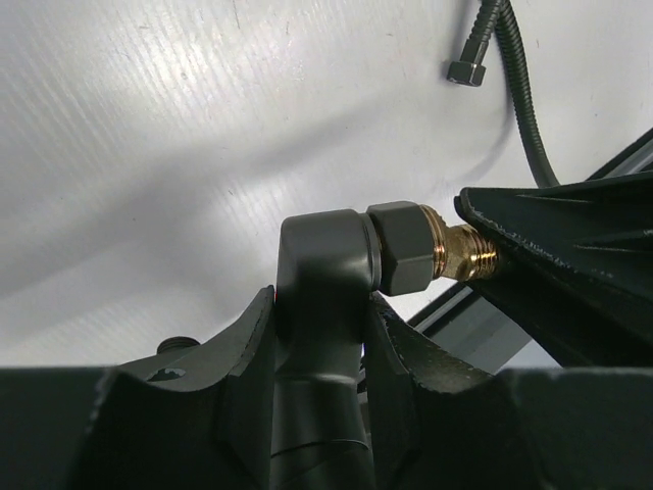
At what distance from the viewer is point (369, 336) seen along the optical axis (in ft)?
0.421

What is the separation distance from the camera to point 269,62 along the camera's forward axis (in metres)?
0.216

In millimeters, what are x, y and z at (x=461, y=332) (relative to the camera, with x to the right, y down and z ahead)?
(136, 83, 408)

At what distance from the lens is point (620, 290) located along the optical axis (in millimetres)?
120

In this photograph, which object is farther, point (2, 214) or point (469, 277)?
point (2, 214)

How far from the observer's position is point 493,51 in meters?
0.293

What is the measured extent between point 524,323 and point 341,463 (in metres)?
0.082

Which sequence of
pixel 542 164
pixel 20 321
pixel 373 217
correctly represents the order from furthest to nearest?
1. pixel 542 164
2. pixel 20 321
3. pixel 373 217

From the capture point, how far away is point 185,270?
0.774ft

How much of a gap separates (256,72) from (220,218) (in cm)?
8.4

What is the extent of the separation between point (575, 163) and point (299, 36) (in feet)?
1.085

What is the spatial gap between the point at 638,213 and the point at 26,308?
274 mm

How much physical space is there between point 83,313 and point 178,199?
0.081 metres

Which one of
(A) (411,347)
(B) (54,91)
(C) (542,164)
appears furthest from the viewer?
(C) (542,164)

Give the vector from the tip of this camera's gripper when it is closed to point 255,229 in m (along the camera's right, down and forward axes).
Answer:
(-0.044, -0.031, 0.101)

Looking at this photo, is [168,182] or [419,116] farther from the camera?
[419,116]

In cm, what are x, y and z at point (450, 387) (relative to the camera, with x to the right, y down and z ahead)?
(2.0, 2.2, 6.4)

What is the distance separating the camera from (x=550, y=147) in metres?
0.375

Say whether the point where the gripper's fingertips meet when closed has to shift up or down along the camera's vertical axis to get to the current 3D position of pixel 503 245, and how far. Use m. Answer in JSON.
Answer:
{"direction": "up", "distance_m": 0.019}

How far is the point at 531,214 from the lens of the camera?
142mm

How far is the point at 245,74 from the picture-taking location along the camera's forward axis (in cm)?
21.2

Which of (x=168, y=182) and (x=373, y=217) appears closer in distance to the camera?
(x=373, y=217)

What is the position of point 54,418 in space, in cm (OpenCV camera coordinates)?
(-2.2, 1.3, 3.2)

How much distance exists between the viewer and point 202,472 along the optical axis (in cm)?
6.3

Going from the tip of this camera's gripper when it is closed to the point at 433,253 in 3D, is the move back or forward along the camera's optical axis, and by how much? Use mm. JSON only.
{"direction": "back", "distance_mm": 26}

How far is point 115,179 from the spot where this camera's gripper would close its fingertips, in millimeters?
128

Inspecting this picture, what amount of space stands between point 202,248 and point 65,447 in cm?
21.2
